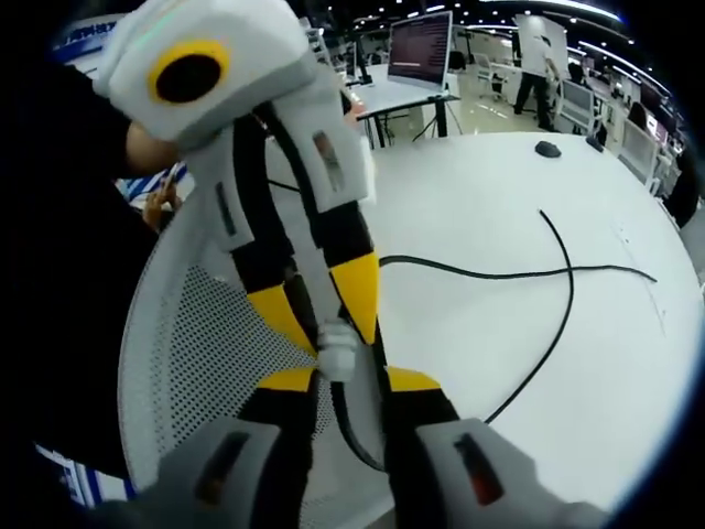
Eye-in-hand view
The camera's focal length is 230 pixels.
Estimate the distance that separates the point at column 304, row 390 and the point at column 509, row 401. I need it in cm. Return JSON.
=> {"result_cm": 24.7}
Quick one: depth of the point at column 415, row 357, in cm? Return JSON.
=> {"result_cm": 25.3}
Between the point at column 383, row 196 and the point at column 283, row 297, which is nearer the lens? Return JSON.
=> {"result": "point at column 283, row 297"}
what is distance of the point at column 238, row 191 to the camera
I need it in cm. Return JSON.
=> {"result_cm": 9.0}
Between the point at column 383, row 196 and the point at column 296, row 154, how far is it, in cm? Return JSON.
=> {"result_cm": 37.4}
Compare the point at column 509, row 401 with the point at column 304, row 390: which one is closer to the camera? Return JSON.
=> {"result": "point at column 304, row 390"}
